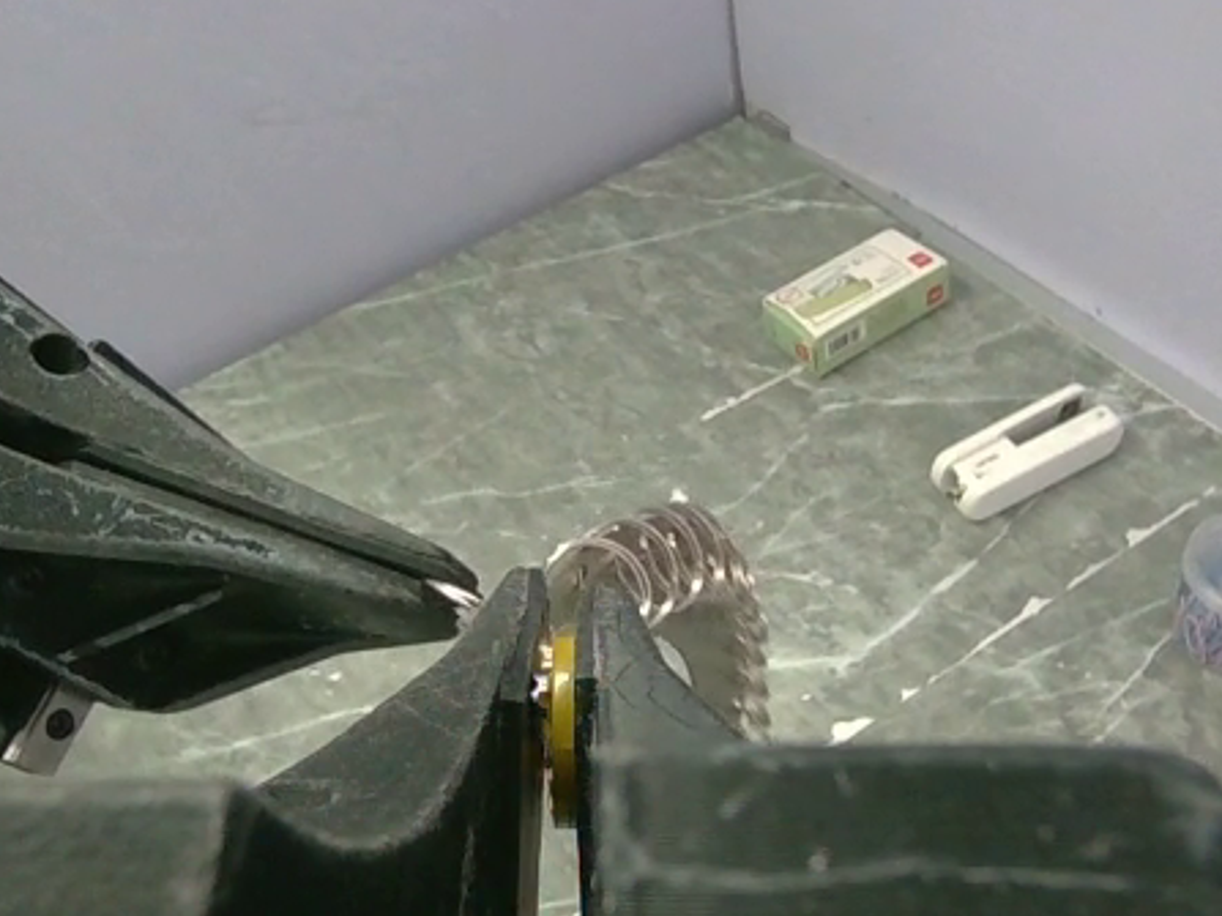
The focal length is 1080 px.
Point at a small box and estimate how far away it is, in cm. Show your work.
Location: (881, 283)
Edge pixels: (782, 343), (936, 255)
Size in the image = √((936 − 782)² + (343 − 255)²) = 177 px
Actual size ≈ 11.7 cm
Depth = focal length × actual size / size in the image = 1080 × 11.7 / 177 = 71.4 cm
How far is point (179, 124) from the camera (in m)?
0.71
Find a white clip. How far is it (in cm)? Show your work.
Location: (1059, 433)
Edge pixels: (947, 494), (1109, 410)
Size in the image = √((1109 − 947)² + (494 − 410)²) = 182 px
Actual size ≈ 10.3 cm
Depth = focal length × actual size / size in the image = 1080 × 10.3 / 182 = 61.1 cm
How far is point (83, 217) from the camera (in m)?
0.71
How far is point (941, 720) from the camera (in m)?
0.52
